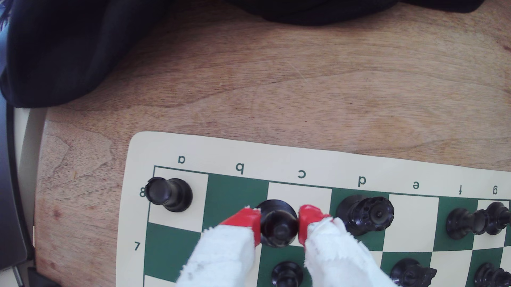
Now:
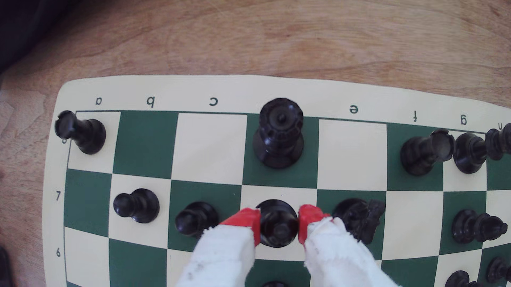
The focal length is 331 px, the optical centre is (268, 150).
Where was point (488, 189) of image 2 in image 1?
[504, 246]
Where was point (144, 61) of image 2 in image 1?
[230, 124]
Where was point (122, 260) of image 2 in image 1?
out of view
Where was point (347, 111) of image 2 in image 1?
[410, 187]
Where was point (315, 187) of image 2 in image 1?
[381, 250]
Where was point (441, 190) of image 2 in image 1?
[471, 248]
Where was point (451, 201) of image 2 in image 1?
[477, 256]
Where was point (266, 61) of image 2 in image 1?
[347, 137]
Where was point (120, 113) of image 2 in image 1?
[208, 175]
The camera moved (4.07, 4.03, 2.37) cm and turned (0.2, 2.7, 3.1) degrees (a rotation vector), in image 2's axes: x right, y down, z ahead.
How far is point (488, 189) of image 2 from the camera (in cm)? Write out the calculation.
Match in image 1: (504, 246)
Lens distortion: too large to triangulate
Estimated depth ≈ 16.0 cm
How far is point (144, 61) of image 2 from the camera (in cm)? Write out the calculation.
Match in image 1: (230, 124)
Lens distortion: too large to triangulate
Estimated depth ≈ 18.1 cm
